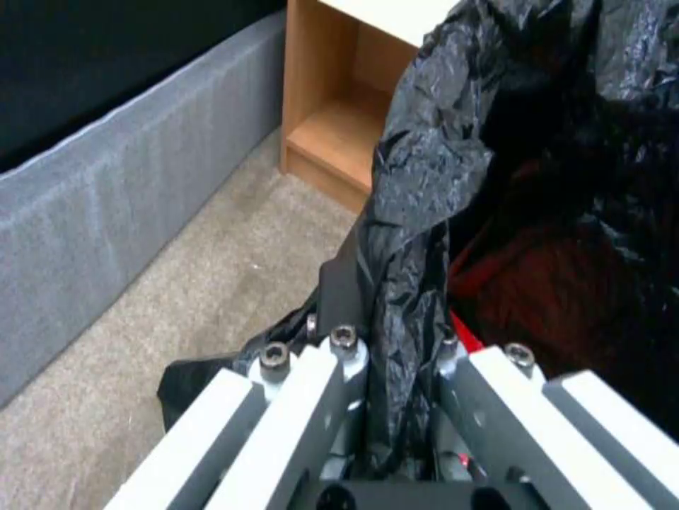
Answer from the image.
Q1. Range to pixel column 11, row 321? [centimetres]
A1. Approximately 37.4 centimetres.

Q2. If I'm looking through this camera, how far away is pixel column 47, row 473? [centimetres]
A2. About 37.7 centimetres from the camera.

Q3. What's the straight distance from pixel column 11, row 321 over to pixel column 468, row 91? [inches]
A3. It's about 19.2 inches.

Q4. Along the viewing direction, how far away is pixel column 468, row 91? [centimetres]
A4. Roughly 12.5 centimetres from the viewpoint.

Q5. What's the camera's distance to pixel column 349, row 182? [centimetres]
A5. I'd estimate 66.1 centimetres.

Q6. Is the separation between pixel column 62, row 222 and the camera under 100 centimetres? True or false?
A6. True

